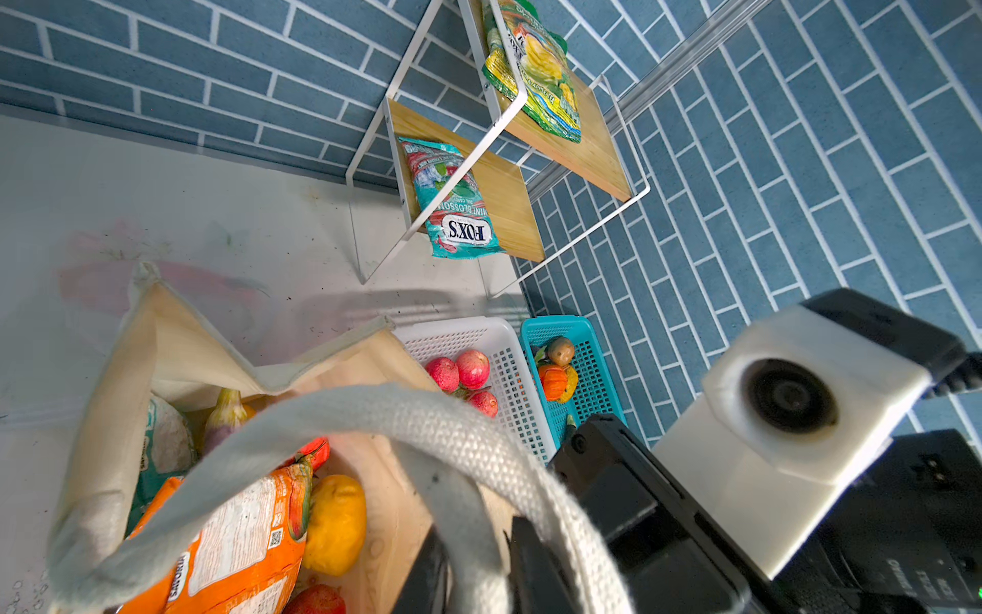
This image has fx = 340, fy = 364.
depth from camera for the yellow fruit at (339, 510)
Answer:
Approx. 31.4 cm.
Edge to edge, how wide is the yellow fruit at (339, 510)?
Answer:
Approx. 5.1 cm.
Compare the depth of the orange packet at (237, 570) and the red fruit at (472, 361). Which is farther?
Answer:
The red fruit.
